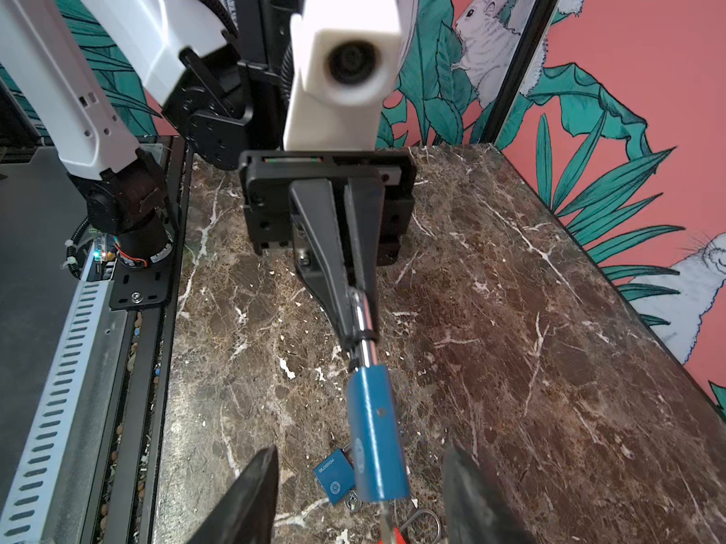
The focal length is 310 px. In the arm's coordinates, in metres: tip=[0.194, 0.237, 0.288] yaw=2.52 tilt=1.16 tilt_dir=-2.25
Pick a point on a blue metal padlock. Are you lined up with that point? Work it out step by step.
Blue metal padlock: pixel (335, 474)
Where the gripper would land if lowered straight down: (347, 475)
Gap right in the image ≈ 0.019 m, ignoring height (the point only appears left of the landing spot because of the viewpoint)
Gap up in the image ≈ 0.043 m
Image right, in the arm's axes = (cos(yaw), sin(yaw)) = (cos(2.52), sin(2.52)) = (-0.813, 0.582)
Image up, in the arm's axes = (-sin(yaw), cos(yaw)) = (-0.582, -0.813)
Move = gap right × image right + gap up × image up = 0.019 × (-0.813, 0.582) + 0.043 × (-0.582, -0.813) = (-0.040, -0.024) m
Target = tip + move = (0.194, 0.237) + (-0.040, -0.024) = (0.154, 0.213) m
Length of the move = √((-0.040)² + (-0.024)²) = 0.047 m
Lined up (within 0.02 m)? 0.047 ≥ 0.02, so no
